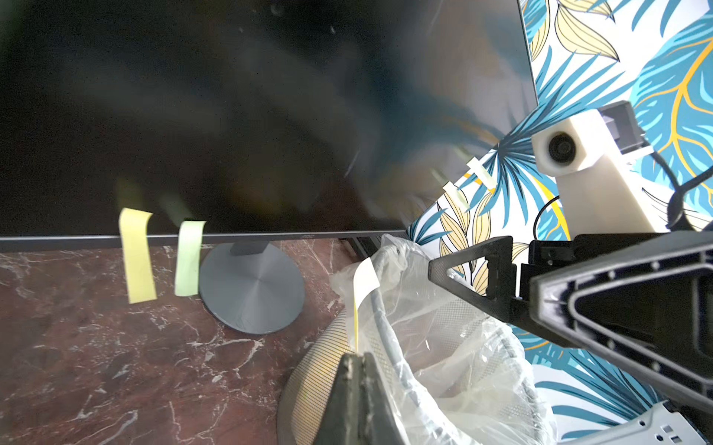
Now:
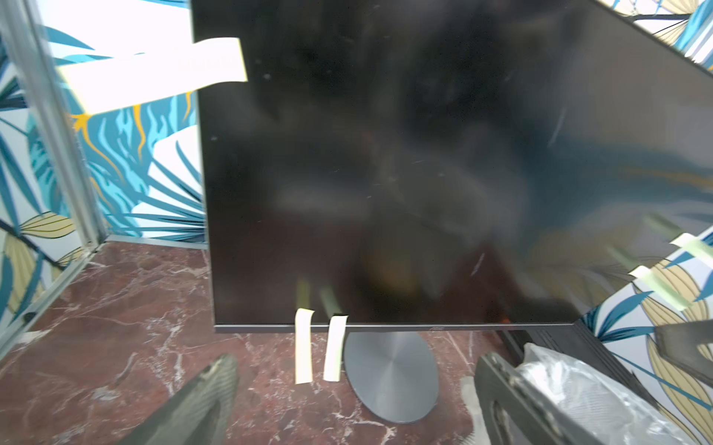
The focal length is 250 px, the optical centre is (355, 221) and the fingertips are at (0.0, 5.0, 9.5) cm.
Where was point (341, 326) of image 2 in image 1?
[196, 235]
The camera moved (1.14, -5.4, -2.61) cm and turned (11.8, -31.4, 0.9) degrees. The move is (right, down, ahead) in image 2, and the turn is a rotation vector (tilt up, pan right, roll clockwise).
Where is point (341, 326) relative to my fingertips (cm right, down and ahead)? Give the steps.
Match in image 1: (196, 235)
Lens distortion: small, but non-square pixels can throw off triangulation
Depth by eye ~ 32.0 cm
Right of the camera ~ -1.9 cm
Down from the camera ~ 12.7 cm
From the fingertips = (right, down, depth) - fingertips = (-1.9, 12.7, 32.0) - (0.0, 5.0, 9.5) = (-1.9, 7.7, 22.5) cm
Between the fingers? no
